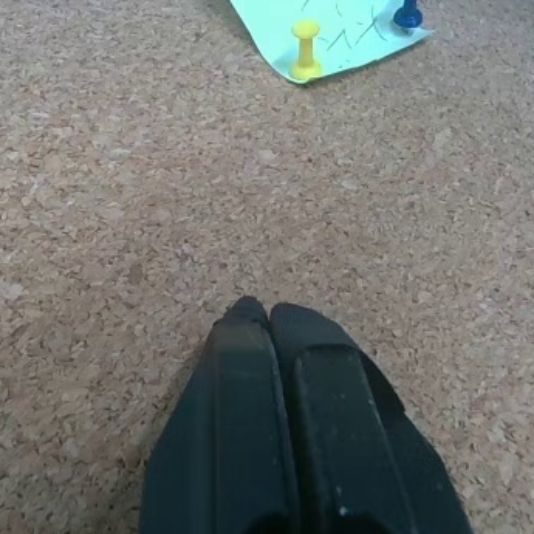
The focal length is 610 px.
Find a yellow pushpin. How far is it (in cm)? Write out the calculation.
Pixel: (307, 67)
Opposite edges: (305, 19), (305, 79)
Apparent size = 79 − 19 = 60 px
Physical size ≈ 1.4 cm
Depth = focal length × physical size ÷ apparent size = 610 × 1.4 ÷ 60 = 14.2 cm
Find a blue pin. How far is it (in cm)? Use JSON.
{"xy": [407, 17], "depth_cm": 16.5}
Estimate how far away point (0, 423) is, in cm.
9.1
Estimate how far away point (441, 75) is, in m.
0.16
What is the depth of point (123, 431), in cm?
9.3
